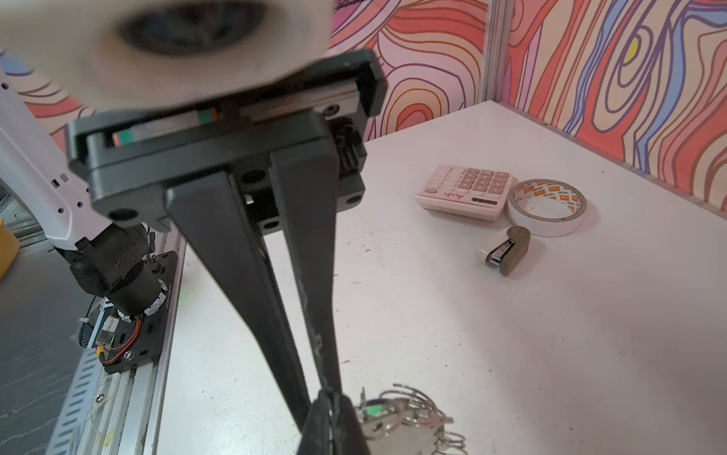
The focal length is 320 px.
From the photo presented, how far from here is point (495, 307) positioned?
0.39 meters

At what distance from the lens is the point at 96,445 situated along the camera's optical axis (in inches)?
12.07

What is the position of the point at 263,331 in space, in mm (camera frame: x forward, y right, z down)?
(89, -29, 28)

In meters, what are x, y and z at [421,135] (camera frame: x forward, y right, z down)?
(0.706, 0.119, -0.183)

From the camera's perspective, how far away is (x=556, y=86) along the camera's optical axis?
65.2cm

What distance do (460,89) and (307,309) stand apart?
2.603 ft

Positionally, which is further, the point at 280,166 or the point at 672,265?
the point at 672,265

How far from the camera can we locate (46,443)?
312 mm

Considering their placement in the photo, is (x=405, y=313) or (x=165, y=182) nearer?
(x=165, y=182)

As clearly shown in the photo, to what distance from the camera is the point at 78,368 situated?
374 mm

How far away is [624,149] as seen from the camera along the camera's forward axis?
0.57 meters

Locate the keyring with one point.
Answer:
(396,439)

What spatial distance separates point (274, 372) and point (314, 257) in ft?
0.11

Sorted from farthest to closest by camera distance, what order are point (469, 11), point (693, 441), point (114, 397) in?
point (469, 11), point (114, 397), point (693, 441)

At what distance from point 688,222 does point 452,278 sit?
0.971 ft

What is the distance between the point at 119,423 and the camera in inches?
12.73

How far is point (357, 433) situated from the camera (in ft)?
0.25

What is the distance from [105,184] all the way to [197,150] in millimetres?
26
